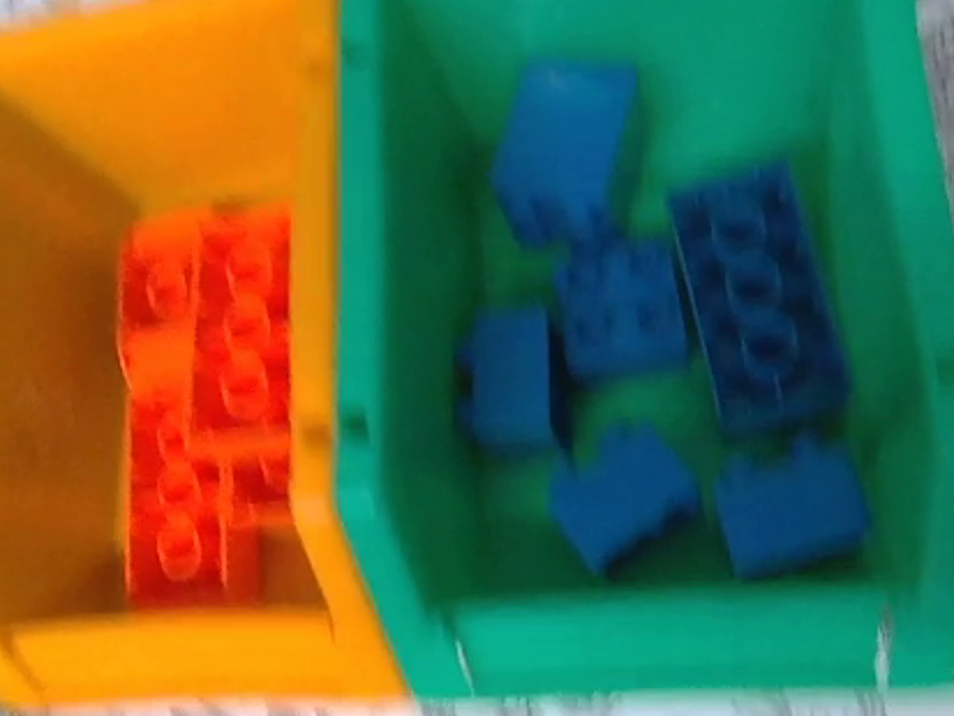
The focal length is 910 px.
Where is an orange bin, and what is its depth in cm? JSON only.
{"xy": [70, 130], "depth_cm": 26.4}
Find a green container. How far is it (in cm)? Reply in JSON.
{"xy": [763, 26], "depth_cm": 22.9}
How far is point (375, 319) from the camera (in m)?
0.186
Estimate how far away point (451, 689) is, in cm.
20.8
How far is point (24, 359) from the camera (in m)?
0.251
